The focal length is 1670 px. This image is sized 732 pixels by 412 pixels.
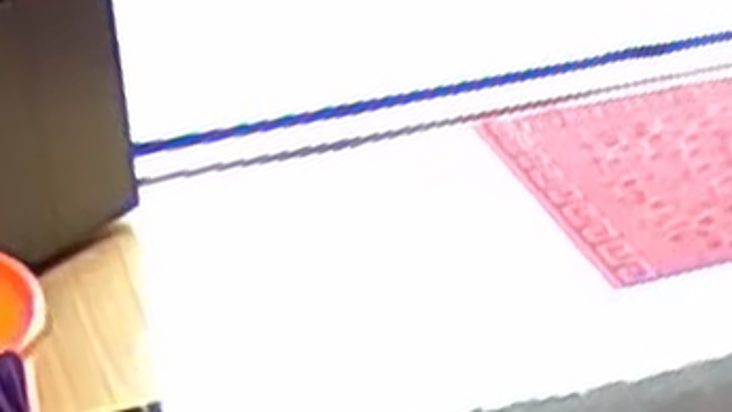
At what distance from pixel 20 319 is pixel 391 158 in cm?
102.9

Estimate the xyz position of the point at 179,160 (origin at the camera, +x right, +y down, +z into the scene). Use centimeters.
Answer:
(-28.6, -7.0, 257.0)

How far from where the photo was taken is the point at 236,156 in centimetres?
258.1

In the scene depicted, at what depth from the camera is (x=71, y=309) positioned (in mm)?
2366

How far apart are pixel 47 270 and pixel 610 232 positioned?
0.78 meters

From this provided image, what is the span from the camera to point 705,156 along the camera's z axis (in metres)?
2.34

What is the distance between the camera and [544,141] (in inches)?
99.04

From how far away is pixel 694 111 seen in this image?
2514mm

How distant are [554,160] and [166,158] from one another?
591 mm

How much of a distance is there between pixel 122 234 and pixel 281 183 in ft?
1.37

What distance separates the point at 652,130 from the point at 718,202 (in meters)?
0.16

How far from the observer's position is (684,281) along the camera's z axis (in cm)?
236.8

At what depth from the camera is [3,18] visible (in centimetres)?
223.2

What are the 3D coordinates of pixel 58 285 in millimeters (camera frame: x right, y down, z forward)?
(-423, 109, 2310)

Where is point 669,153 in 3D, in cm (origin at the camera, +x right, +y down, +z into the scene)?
(43.8, -7.5, 240.6)

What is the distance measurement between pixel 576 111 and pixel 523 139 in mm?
99

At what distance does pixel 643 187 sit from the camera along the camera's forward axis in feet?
7.81

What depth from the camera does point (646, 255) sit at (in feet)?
7.80
